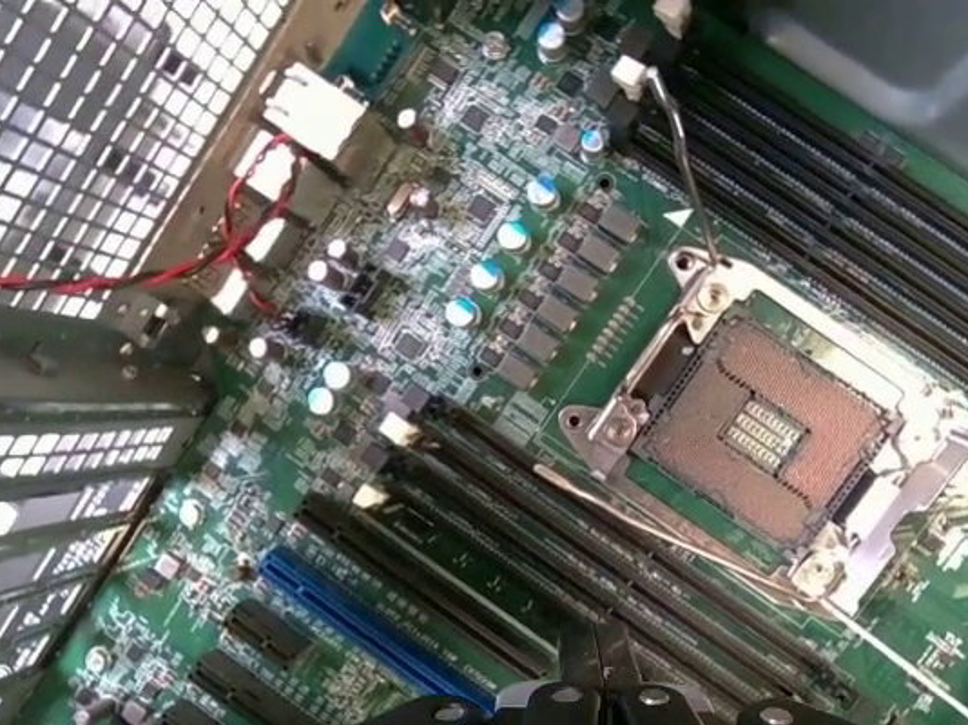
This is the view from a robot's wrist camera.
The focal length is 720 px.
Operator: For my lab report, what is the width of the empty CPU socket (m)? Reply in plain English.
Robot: Measured across, the empty CPU socket comes to 0.057 m.
